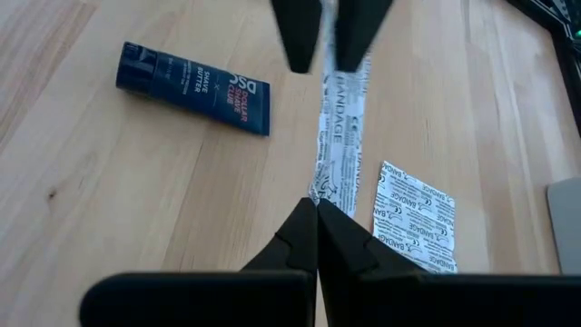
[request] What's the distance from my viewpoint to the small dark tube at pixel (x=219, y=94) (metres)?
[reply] approx. 0.198 metres
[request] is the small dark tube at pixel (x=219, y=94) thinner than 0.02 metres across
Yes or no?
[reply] no
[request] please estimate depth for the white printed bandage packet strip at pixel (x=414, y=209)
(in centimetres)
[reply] approx. 26.1 centimetres
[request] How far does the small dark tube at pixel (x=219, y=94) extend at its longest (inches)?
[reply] approx. 4.0 inches
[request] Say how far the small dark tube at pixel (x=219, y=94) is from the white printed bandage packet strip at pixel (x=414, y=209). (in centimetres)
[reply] approx. 19.2 centimetres
